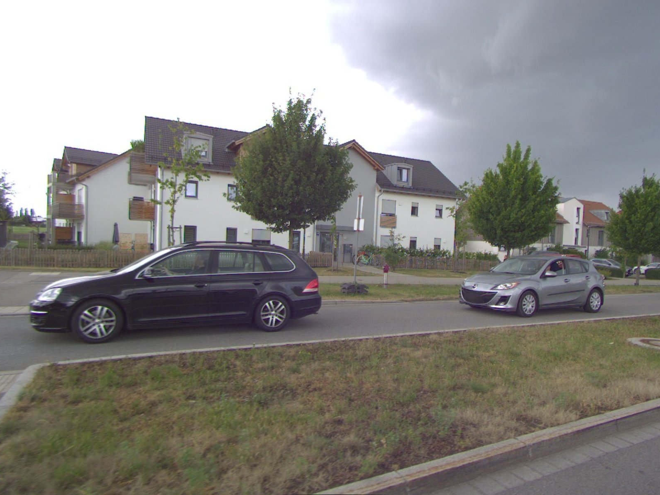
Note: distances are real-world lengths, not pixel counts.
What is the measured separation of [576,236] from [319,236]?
4448cm

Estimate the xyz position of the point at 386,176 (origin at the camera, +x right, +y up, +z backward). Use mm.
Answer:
(4800, 5811, -34431)

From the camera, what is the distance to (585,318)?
8.36 meters

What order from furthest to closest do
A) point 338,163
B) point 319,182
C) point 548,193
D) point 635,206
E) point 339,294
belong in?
point 635,206 > point 548,193 > point 338,163 > point 319,182 > point 339,294

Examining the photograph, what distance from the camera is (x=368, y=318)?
8053mm

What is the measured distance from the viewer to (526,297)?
9547 millimetres

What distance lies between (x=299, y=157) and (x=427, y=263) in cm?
1981

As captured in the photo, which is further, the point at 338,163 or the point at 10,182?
the point at 10,182

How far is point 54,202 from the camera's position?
3789 centimetres

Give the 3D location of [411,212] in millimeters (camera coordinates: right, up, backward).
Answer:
(7107, 2962, -35260)

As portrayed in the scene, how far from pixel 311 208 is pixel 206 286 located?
328 inches

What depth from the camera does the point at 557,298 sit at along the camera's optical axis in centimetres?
1009

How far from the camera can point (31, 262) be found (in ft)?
57.3

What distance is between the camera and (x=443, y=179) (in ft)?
126

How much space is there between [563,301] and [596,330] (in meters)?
2.98

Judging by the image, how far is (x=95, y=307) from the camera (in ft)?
19.0

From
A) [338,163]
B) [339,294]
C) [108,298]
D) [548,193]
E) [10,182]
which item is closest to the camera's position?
[108,298]

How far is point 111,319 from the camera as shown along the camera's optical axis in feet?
19.2

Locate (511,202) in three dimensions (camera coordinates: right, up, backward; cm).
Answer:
(850, 204, -1884)

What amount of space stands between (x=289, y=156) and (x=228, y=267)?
652 cm

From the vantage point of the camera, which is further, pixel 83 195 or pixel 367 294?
pixel 83 195

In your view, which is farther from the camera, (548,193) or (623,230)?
(623,230)

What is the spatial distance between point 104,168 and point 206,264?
113ft
